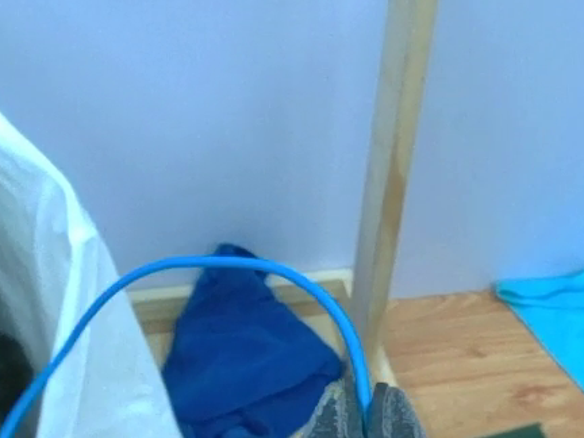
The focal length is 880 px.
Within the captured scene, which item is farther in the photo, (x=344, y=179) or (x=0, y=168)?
(x=344, y=179)

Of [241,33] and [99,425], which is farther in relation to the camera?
[241,33]

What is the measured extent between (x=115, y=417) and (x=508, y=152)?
48.7 centimetres

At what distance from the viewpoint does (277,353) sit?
78.1 cm

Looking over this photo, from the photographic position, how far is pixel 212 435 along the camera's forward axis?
0.73 m

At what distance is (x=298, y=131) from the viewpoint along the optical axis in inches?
30.07

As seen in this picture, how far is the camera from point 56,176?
40.5cm

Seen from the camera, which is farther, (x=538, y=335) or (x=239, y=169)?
(x=538, y=335)

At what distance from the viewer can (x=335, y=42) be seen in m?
0.72

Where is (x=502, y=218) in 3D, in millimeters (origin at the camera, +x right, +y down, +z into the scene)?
(214, 0, 878)

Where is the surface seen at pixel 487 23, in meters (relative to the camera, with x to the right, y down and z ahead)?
(0.163, -0.161, 0.733)

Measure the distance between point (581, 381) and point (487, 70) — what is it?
32.1cm

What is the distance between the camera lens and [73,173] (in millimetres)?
746

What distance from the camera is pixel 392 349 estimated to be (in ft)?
2.84

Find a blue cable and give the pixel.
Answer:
(229, 261)

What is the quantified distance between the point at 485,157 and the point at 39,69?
39.7cm

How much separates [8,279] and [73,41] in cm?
25.9

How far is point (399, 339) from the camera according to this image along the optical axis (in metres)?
0.88
